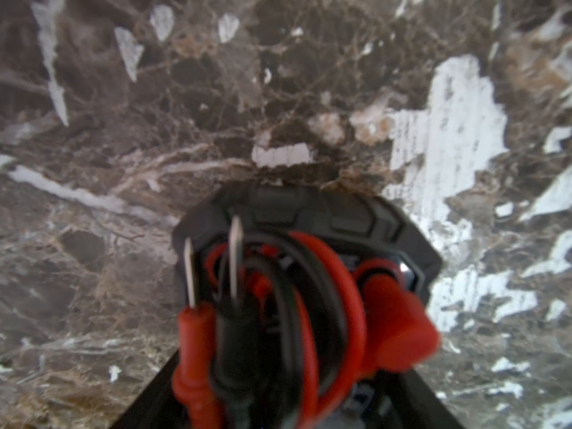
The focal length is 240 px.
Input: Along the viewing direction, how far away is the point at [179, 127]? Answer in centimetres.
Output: Roughly 7.4 cm.
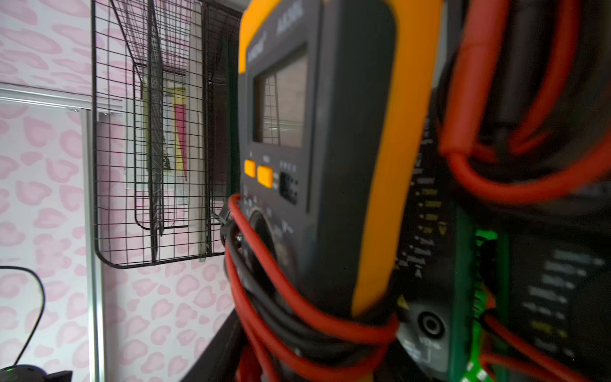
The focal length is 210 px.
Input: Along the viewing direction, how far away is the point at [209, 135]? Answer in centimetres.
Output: Roughly 27.1 cm.
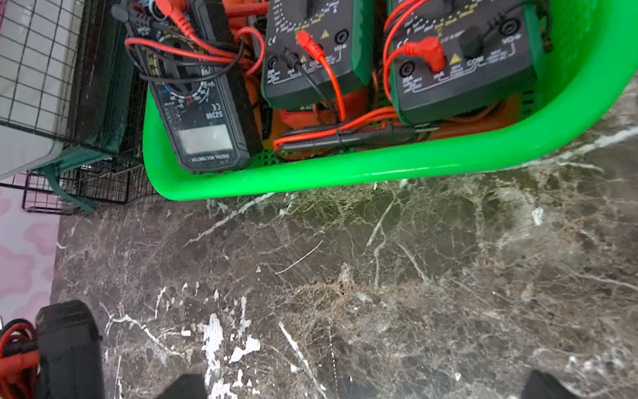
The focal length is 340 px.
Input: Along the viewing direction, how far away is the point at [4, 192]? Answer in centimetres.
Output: Roughly 70.1 cm.
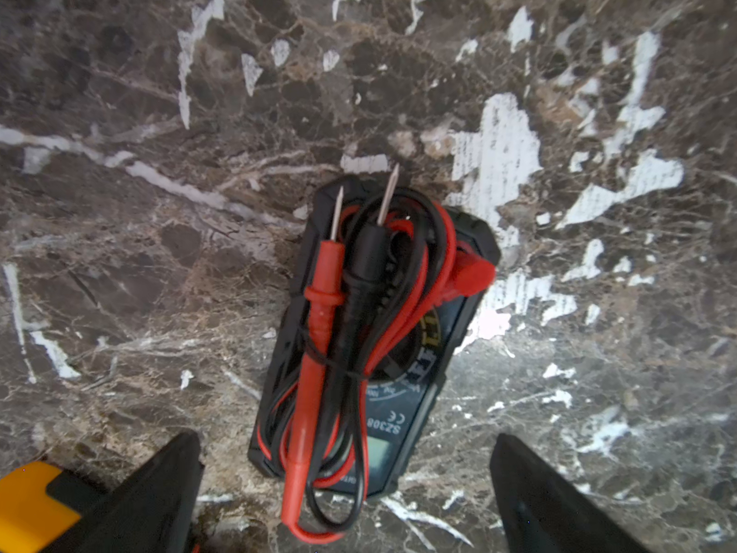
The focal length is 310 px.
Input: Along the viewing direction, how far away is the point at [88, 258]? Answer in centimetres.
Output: Roughly 12.0 cm.
